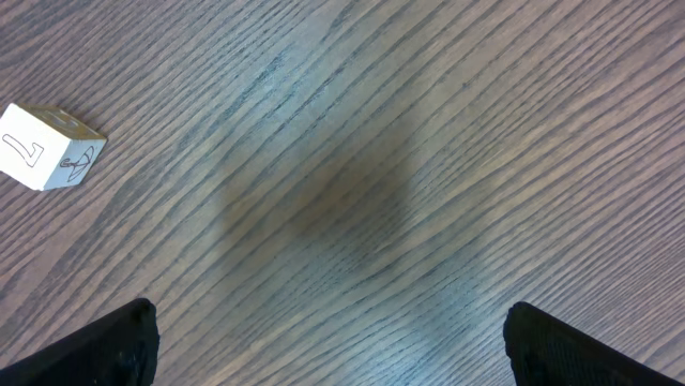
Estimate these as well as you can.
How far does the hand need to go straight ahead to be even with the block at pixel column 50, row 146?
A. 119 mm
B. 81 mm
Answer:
B
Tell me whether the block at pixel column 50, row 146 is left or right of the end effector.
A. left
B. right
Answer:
A
